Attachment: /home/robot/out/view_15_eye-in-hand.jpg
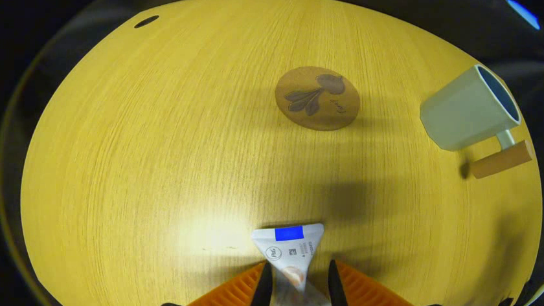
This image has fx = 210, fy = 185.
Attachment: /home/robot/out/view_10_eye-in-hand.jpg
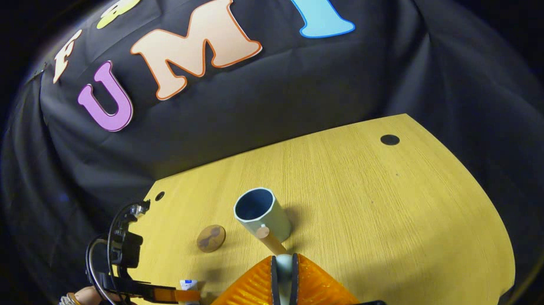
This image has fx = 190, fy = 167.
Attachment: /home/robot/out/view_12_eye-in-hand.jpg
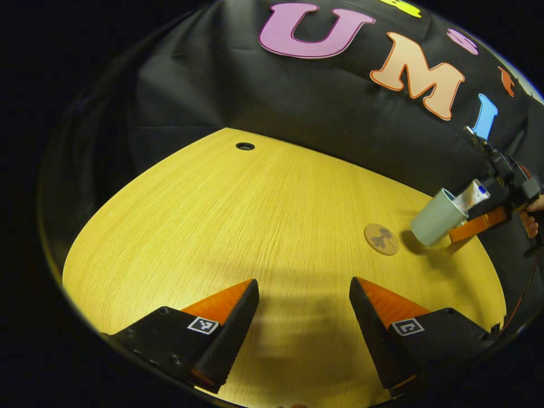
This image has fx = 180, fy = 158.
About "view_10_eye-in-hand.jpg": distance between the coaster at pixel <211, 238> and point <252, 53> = 56 centimetres.
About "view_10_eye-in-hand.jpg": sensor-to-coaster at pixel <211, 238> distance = 38 centimetres.
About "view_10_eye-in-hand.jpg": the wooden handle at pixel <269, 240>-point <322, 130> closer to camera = The wooden handle at pixel <269, 240>.
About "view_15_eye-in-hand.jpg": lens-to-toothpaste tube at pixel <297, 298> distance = 11 centimetres.
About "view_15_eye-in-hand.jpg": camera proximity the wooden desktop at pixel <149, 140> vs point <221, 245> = Point <221, 245>.
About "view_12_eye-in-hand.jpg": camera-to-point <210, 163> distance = 37 centimetres.
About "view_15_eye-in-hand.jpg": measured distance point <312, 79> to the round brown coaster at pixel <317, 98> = 3 centimetres.
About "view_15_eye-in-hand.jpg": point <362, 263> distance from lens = 14 centimetres.
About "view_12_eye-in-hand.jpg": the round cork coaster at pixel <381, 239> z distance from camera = 29 centimetres.
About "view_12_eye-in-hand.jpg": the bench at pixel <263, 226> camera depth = 26 centimetres.
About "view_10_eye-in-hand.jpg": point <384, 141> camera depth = 44 centimetres.
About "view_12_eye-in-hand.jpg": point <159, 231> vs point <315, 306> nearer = Point <315, 306>.
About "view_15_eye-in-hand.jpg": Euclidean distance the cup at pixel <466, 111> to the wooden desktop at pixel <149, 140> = 29 centimetres.
